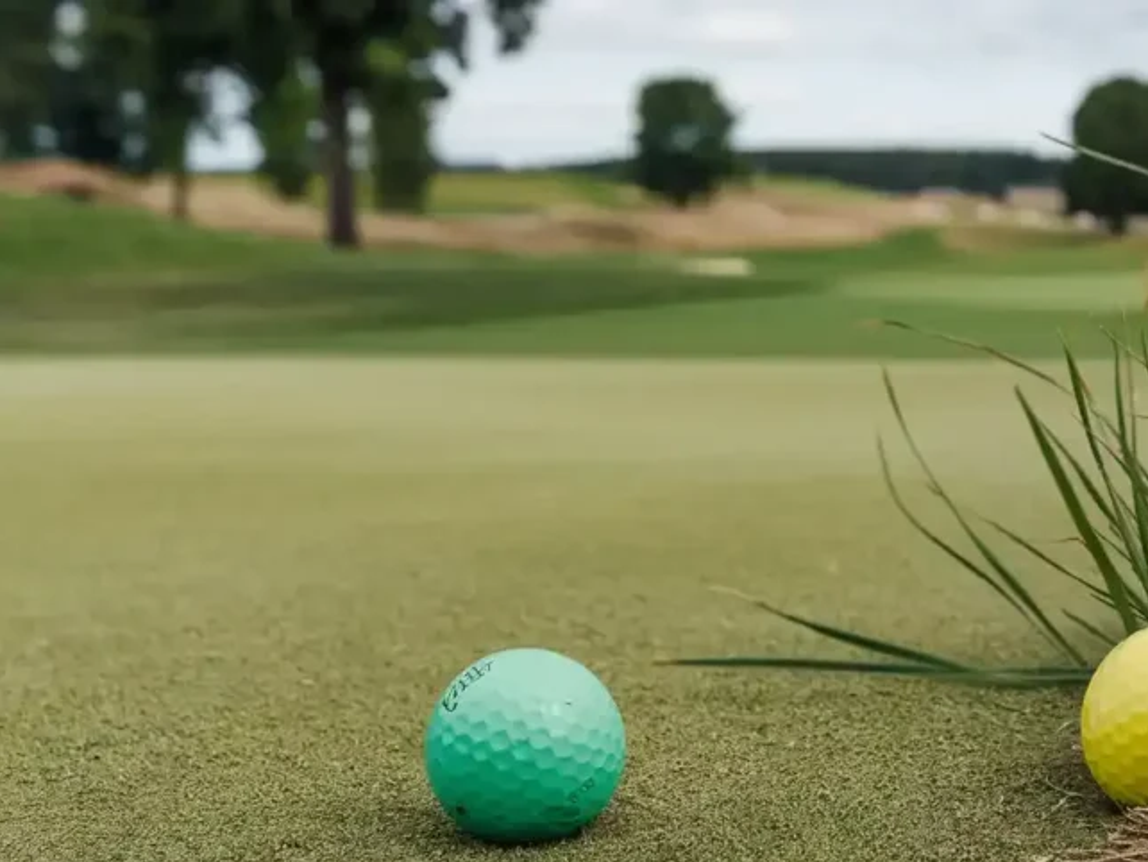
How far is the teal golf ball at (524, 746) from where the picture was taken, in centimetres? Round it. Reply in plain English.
The distance between the camera and the teal golf ball at (524, 746) comes out to 49 cm.

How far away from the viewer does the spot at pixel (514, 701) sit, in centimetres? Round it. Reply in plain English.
The image puts the spot at pixel (514, 701) at a depth of 50 cm.

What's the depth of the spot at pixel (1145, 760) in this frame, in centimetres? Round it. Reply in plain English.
Measured from the camera, the spot at pixel (1145, 760) is 49 cm away.

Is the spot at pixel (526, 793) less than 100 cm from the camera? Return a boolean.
True

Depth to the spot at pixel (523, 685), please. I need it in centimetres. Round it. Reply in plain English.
From where the picture was taken, the spot at pixel (523, 685) is about 50 cm away.

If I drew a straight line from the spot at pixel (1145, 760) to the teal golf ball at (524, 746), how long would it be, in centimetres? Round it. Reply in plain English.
A string stretched from the spot at pixel (1145, 760) to the teal golf ball at (524, 746) would measure 13 cm.

